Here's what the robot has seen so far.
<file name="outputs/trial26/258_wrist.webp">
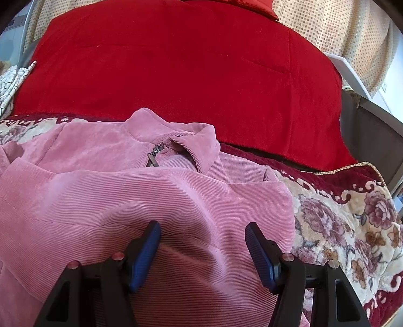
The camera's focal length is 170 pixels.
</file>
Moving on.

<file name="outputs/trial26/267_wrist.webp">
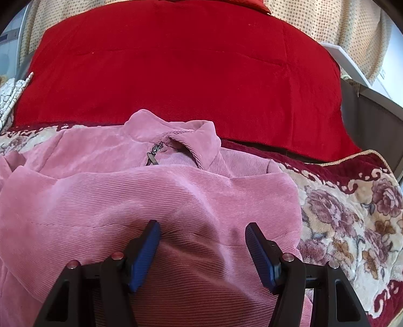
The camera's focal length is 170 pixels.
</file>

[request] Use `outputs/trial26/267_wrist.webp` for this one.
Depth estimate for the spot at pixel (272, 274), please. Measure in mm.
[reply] 61 mm
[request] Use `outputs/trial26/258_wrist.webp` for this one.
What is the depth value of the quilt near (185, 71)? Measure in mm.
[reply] 390 mm
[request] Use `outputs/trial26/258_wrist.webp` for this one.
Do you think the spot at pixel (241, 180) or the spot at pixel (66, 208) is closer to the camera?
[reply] the spot at pixel (66, 208)
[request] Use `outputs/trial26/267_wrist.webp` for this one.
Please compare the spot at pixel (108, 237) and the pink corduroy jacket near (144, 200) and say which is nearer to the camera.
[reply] the spot at pixel (108, 237)
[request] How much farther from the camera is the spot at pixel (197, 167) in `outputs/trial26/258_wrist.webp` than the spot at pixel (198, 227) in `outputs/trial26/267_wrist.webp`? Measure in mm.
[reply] 74 mm
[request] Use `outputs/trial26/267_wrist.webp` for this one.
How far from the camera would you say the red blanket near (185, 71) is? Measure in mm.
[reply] 389 mm
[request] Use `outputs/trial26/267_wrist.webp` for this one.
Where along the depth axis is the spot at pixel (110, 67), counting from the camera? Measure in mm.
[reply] 369 mm
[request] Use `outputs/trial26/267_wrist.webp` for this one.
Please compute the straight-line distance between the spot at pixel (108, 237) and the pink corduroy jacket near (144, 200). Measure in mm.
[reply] 44 mm
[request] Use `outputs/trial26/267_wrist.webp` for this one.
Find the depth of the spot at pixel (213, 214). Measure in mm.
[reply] 144 mm
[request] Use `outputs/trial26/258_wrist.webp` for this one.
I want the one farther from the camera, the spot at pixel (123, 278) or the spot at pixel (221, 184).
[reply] the spot at pixel (221, 184)
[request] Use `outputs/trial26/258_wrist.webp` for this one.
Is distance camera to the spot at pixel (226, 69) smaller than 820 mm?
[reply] yes
